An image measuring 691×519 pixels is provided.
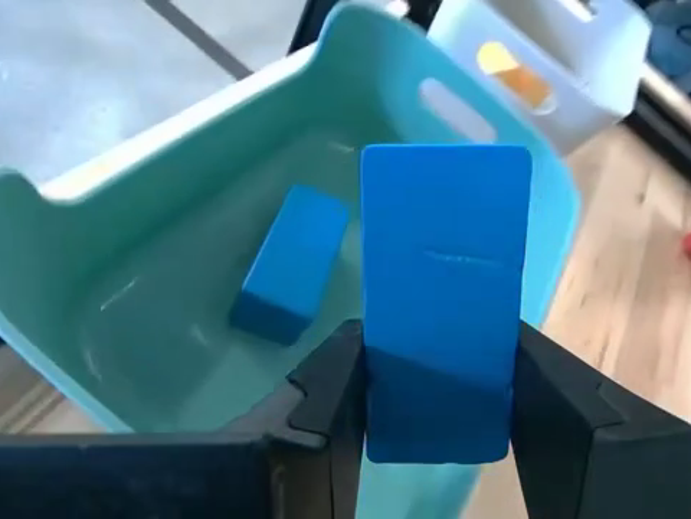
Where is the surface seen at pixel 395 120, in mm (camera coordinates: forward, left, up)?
(248, -27, 74)

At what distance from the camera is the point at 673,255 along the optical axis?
1.175 feet

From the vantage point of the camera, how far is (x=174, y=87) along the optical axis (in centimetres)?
135.5

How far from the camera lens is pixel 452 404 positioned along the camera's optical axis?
0.296ft

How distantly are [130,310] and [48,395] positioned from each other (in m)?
0.038

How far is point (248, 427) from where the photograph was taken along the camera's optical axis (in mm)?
63

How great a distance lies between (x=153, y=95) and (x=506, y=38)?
1252mm

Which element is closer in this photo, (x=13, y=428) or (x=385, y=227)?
(x=385, y=227)

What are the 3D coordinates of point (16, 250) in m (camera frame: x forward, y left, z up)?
(0.131, 0.086, 0.002)

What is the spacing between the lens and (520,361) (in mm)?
84

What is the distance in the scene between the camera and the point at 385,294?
0.288 ft

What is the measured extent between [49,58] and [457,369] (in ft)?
4.860

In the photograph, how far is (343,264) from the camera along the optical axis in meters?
0.233

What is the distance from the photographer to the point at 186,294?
19.7 cm

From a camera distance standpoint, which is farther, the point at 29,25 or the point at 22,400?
the point at 29,25

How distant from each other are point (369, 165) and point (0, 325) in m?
0.084

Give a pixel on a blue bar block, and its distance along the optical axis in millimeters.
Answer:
(446, 260), 85 millimeters

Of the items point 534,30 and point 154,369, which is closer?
point 154,369
